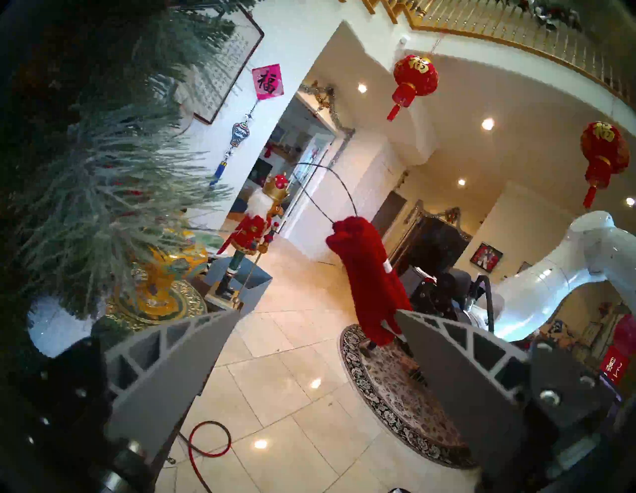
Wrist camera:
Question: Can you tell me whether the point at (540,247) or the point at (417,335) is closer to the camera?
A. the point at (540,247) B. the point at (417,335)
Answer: B

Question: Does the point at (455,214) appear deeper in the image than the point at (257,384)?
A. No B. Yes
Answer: B

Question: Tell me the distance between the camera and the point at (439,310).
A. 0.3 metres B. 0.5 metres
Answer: A

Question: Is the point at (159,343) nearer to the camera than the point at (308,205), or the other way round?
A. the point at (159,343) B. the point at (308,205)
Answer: A

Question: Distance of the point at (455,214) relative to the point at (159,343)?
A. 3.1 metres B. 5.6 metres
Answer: B

